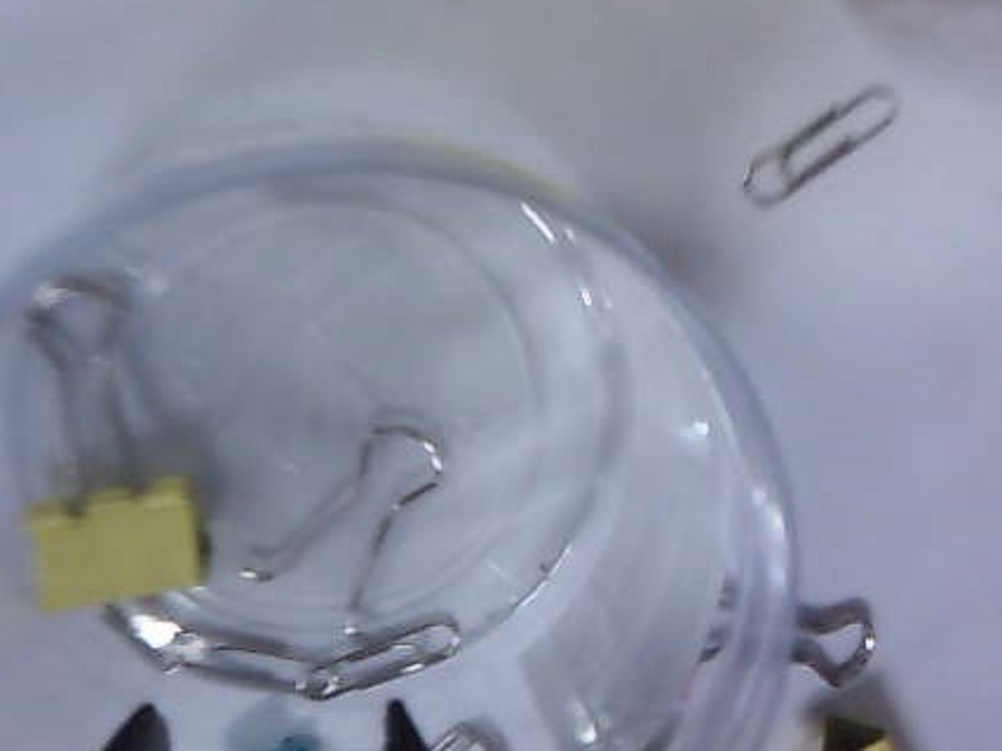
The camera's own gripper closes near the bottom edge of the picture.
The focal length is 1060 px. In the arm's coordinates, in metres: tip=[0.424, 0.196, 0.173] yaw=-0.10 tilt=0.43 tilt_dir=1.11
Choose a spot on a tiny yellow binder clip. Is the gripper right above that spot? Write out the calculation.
Tiny yellow binder clip: pixel (111, 540)
Where the gripper would land: (257, 454)
Gap right in the picture ≈ -0.022 m
Gap up in the picture ≈ -0.009 m
Picture right, in the arm's axes = (cos(yaw), sin(yaw)) = (cos(-0.10), sin(-0.10)) = (0.995, -0.100)
Picture up, in the arm's axes = (-sin(yaw), cos(yaw)) = (0.100, 0.995)
Move = gap right × picture right + gap up × picture up = -0.022 × (0.995, -0.100) + (-0.009) × (0.100, 0.995) = (-0.023, -0.007) m
Target = tip + move = (0.424, 0.196) + (-0.023, -0.007) = (0.401, 0.189) m
Distance to move = √((-0.023)² + (-0.007)²) = 0.024 m
Lined up (within 0.02 m)? 0.024 ≥ 0.02, so no
